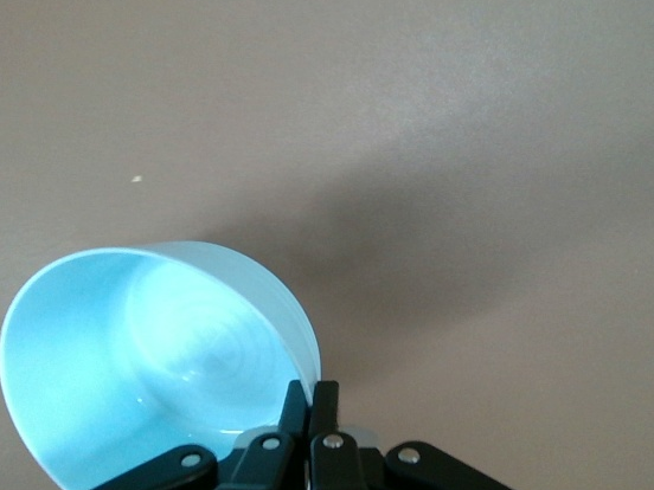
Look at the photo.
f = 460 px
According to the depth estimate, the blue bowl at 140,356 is 7.6 in from the camera.
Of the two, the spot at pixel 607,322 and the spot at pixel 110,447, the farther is the spot at pixel 607,322.
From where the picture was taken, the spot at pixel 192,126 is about 11.3 in away.
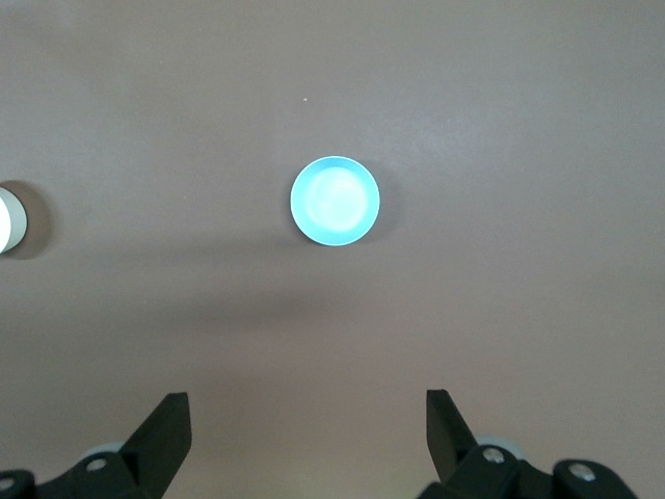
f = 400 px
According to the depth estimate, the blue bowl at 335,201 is 22.7 in from the camera.
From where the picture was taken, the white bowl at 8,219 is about 21.8 in away.
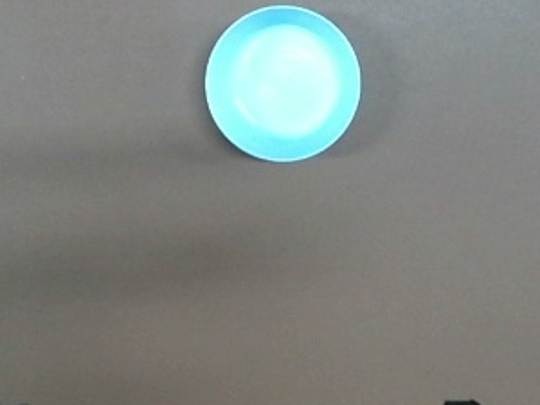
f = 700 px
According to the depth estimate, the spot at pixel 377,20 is 22.1 in from the camera.
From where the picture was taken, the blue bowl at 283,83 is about 22.4 in away.
